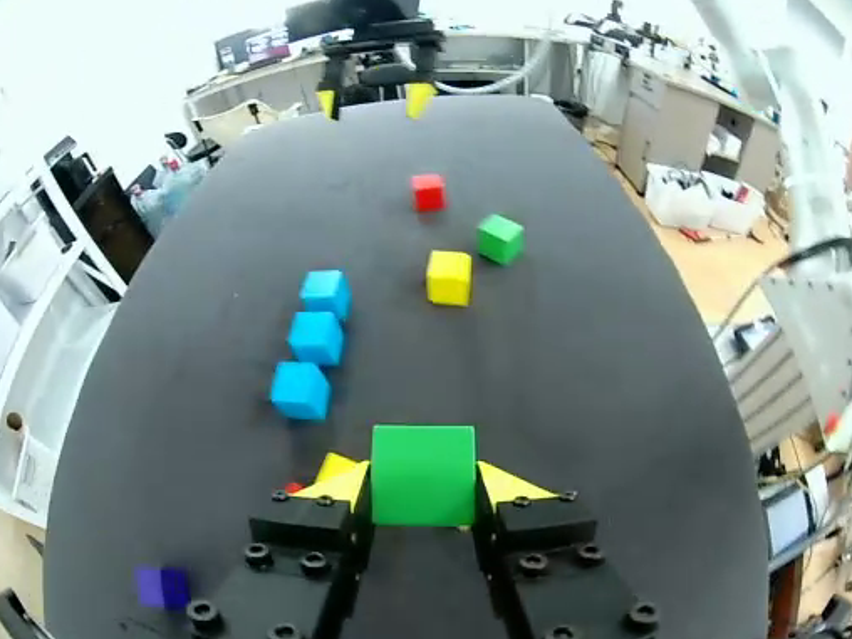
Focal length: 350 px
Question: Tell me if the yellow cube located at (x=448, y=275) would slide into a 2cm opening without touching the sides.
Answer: No.

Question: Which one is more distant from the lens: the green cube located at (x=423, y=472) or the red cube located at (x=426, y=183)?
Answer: red cube

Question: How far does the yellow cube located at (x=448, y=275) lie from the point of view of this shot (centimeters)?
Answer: 27.1

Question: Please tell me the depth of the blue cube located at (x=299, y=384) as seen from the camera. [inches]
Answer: 8.8

